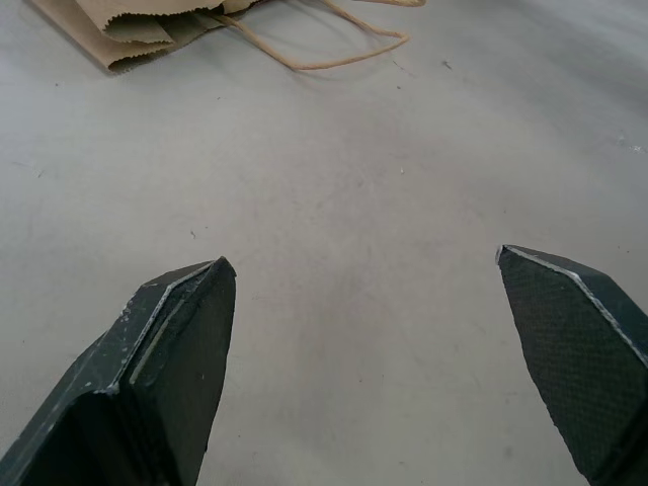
- Figure out whether pixel (320, 209) or pixel (275, 94) is nearer the camera.
= pixel (320, 209)
- If you measured from the camera, would pixel (390, 222) or pixel (359, 377) be closer?
= pixel (359, 377)
- At what distance from the camera does pixel (272, 63) appear (metres)? Digits only.
= 0.224
- Depth of pixel (188, 223) from the viewer (metres)? Digits only.
= 0.156
- need distance pixel (275, 94) to pixel (359, 377)
In metres, please. Digits only.
= 0.149
- How far away does pixel (193, 174) sit from the point where this was shot (metres)? Digits only.
= 0.170
- What's the 3D distance pixel (188, 223) to pixel (272, 63) (metres)? Digits only.
= 0.118
